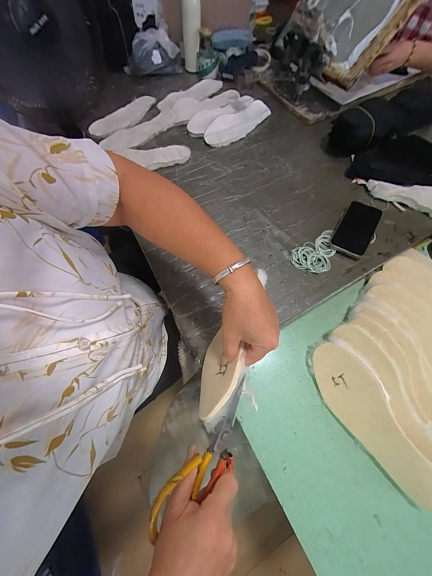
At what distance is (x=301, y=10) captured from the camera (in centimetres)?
57.4

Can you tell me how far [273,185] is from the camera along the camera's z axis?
567mm

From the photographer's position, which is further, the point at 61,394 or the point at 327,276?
the point at 327,276

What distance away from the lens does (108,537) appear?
823 millimetres

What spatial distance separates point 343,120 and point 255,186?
11.52 inches

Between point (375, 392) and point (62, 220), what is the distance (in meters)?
0.524

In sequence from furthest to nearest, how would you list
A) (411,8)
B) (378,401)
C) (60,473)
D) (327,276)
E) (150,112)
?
(150,112) > (411,8) > (327,276) > (378,401) > (60,473)

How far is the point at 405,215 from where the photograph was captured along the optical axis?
1.664ft

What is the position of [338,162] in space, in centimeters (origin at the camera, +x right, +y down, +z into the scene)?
(36.0, -36.8, 59.5)

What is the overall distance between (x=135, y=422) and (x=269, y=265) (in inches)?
41.95

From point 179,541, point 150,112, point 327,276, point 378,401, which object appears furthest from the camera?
point 150,112

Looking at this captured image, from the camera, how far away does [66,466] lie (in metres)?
0.182

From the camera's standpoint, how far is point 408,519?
0.331m

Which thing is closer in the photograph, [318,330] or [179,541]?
[179,541]

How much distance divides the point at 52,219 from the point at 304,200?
0.541m

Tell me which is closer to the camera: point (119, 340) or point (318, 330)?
point (119, 340)

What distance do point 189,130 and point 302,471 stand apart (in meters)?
0.931

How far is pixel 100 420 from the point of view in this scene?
0.214 m

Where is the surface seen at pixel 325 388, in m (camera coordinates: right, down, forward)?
(0.208, 0.192, 0.387)

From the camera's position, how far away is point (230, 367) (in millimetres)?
280

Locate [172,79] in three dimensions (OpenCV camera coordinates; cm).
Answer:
(-18.1, -86.8, 84.8)

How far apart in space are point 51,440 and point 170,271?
0.330 m

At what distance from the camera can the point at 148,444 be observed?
952 mm
